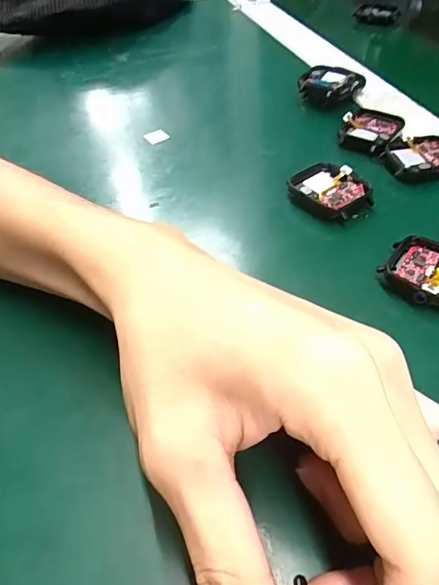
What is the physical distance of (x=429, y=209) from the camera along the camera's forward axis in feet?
0.911

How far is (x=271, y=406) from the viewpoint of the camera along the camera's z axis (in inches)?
4.83

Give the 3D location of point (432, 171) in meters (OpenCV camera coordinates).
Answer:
(0.133, -0.075, 0.287)

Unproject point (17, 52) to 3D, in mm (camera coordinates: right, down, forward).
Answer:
(-215, -255, 489)

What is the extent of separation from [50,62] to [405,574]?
0.504 metres

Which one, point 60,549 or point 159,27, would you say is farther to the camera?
point 159,27

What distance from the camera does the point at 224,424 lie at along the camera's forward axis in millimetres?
133

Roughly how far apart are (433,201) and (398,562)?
0.748 ft

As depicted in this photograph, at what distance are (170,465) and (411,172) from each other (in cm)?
24.2

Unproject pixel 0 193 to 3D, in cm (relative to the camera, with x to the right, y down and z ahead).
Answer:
(-10.2, -4.6, 21.4)

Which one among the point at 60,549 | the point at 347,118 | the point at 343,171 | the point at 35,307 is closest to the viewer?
the point at 60,549

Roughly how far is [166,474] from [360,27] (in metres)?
0.558

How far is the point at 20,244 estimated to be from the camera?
198 mm

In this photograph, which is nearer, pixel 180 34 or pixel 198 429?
pixel 198 429

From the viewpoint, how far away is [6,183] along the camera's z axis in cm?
21.9

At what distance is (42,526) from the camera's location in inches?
6.27

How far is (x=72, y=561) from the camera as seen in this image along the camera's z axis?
15.2 cm

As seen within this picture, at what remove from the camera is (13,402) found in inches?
7.72

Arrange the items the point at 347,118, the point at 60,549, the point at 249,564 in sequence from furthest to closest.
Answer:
1. the point at 347,118
2. the point at 60,549
3. the point at 249,564

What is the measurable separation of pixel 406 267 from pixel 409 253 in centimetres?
1.2

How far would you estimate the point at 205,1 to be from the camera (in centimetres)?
58.5

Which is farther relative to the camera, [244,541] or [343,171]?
[343,171]

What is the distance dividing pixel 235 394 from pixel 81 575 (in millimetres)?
81
